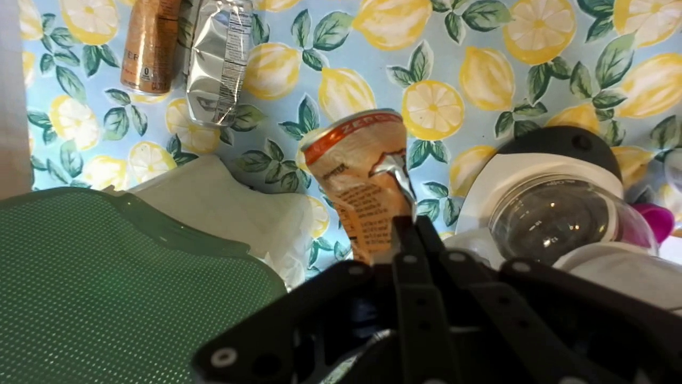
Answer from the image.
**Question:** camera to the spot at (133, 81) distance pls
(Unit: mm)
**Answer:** 475

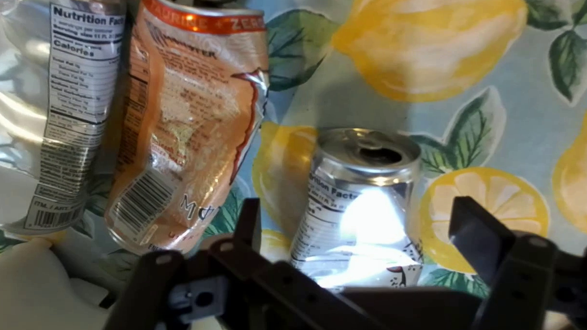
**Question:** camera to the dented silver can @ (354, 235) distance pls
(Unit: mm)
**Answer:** 189

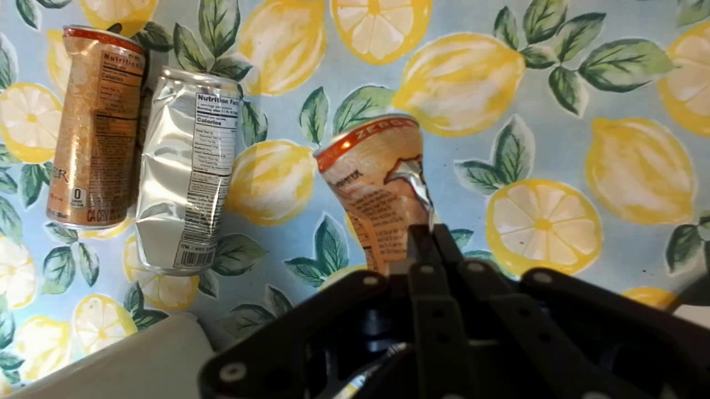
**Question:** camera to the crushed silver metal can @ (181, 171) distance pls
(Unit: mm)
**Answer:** 304

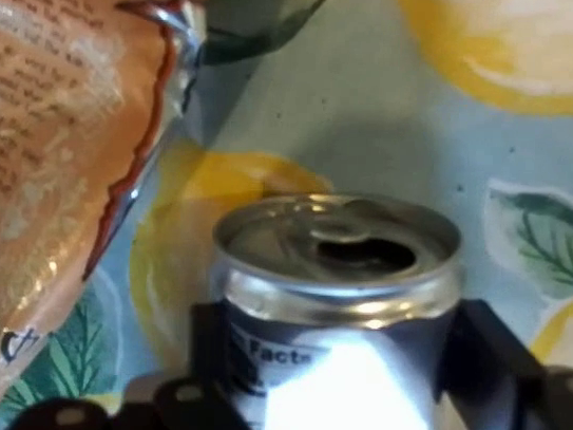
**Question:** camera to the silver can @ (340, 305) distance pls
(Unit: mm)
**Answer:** 150

